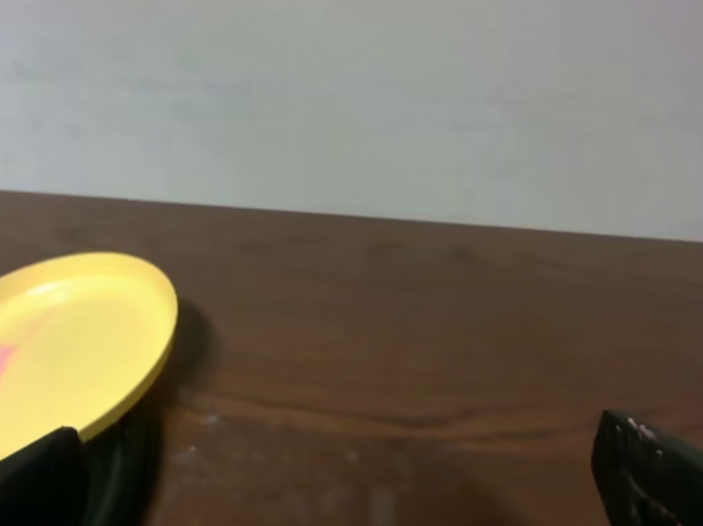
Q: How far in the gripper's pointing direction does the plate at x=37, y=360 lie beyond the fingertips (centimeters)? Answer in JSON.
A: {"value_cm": 21.4}
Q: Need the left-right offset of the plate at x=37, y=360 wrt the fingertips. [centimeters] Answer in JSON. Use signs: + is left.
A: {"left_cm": 19.5}
